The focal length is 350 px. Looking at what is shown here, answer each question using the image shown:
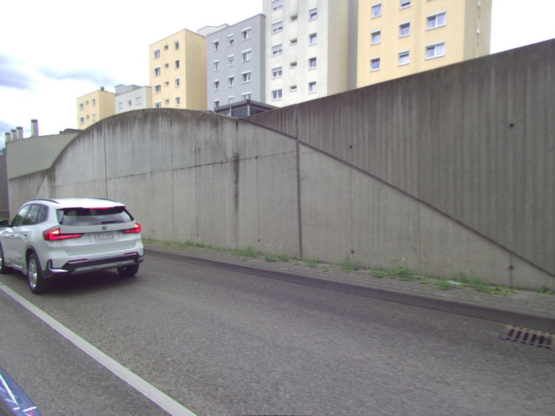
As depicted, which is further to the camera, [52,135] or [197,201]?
[52,135]

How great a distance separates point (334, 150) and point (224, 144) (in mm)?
3388

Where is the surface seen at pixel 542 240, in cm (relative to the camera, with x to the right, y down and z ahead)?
(354, 42, 464)

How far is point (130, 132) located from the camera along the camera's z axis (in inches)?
496

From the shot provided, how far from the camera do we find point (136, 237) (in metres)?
6.04

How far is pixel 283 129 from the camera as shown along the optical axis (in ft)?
25.1

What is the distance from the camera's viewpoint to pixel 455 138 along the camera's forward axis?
5.31 meters

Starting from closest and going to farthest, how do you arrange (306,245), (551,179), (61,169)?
(551,179)
(306,245)
(61,169)

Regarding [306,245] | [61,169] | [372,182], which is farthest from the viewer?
[61,169]

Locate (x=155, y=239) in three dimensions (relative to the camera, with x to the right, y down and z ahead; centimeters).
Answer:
(-226, 57, 640)

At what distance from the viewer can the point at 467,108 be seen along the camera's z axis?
5202 mm

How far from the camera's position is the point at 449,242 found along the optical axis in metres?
5.45

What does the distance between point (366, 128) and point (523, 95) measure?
92.8 inches

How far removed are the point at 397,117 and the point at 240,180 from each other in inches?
163

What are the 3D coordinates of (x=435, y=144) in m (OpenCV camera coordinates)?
(2.52, -0.98, 5.52)

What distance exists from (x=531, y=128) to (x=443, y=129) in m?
1.13

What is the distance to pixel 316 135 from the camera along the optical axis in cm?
707

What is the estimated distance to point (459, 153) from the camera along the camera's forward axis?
5.33 m

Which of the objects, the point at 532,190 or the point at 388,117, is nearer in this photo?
the point at 532,190

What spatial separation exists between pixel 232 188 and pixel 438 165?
5030 millimetres

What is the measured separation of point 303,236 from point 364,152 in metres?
2.18

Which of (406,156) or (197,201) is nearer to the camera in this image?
(406,156)

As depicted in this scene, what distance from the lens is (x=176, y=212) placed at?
10660mm
